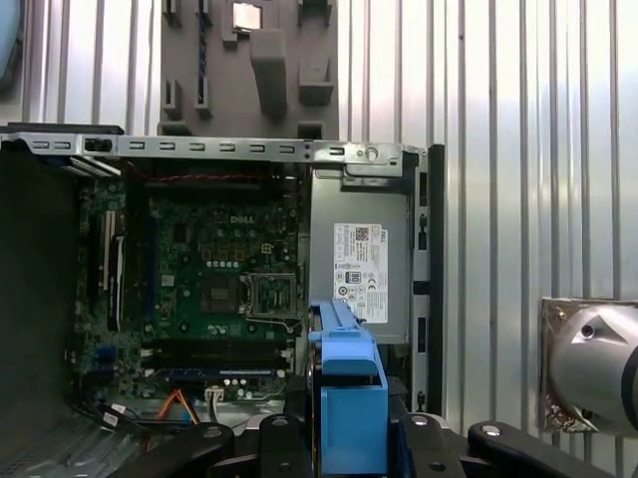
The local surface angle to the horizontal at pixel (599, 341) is 83°.
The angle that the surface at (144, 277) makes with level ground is 87°.
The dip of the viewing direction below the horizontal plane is 85°.
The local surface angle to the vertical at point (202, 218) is 88°.
